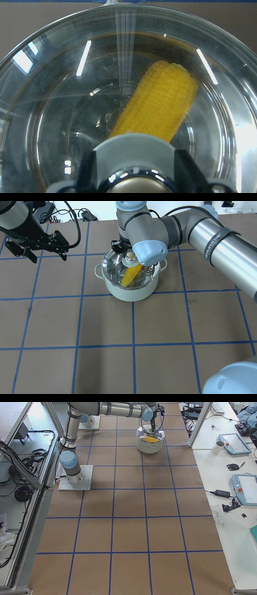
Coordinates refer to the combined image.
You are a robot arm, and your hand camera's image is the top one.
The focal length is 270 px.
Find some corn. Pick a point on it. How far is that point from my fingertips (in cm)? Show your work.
Where the fingertips would meet: pixel (135, 165), depth ≈ 16.0 cm
Corn: pixel (160, 101), depth ≈ 23.0 cm
Forward = object depth - fingertip depth = 23.0 - 16.0 = 7.0 cm
Right of the fingertips ≈ 2.6 cm
Down from the fingertips ≈ -2.8 cm
Straight-line distance = sqrt(forward^2 + right^2 + down^2) = sqrt(7.0^2 + 2.6^2 + (-2.8)^2) = 8.0 cm
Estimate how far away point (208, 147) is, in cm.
25.5
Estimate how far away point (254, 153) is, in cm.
21.2
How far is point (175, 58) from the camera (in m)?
0.237
